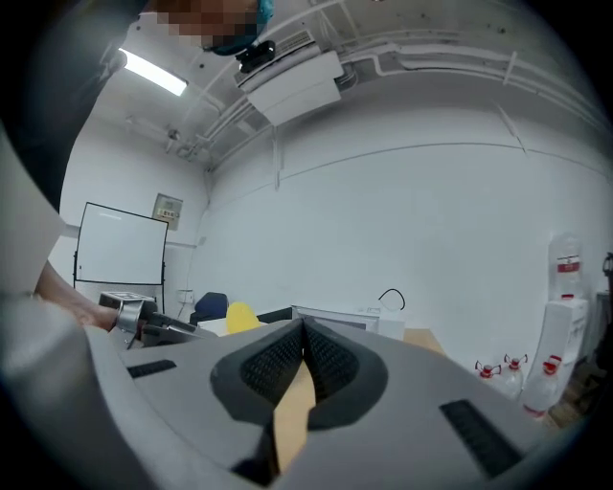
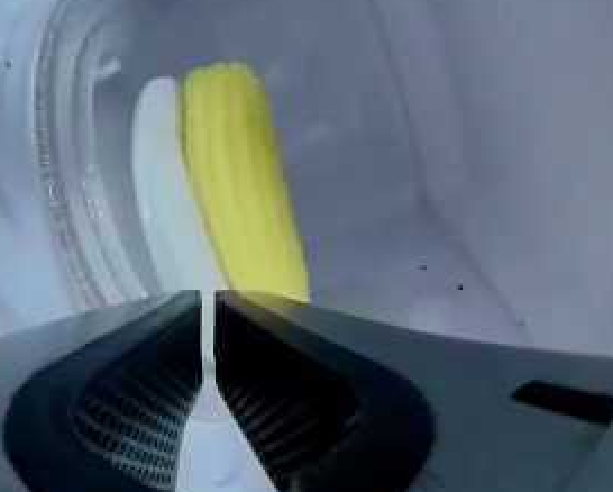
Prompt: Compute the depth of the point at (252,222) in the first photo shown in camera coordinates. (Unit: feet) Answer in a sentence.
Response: The distance from the camera to the point at (252,222) in the first photo shown is 5.0 feet.

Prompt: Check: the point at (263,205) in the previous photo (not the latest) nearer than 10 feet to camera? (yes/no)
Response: yes

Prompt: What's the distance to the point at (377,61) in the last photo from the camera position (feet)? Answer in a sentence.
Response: Along the camera's viewing axis, the point at (377,61) in the last photo is 0.9 feet out.

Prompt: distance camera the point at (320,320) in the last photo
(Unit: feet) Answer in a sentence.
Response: Measured from the camera, the point at (320,320) in the last photo is 0.3 feet away.

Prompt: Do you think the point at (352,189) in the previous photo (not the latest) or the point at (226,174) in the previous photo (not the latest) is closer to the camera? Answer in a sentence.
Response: Of the point at (352,189) in the previous photo (not the latest) and the point at (226,174) in the previous photo (not the latest), the lower depth value goes to the point at (352,189) in the previous photo (not the latest).

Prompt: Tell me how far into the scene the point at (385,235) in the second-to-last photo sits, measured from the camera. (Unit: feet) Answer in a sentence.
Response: The point at (385,235) in the second-to-last photo sits 2.9 feet from the camera.

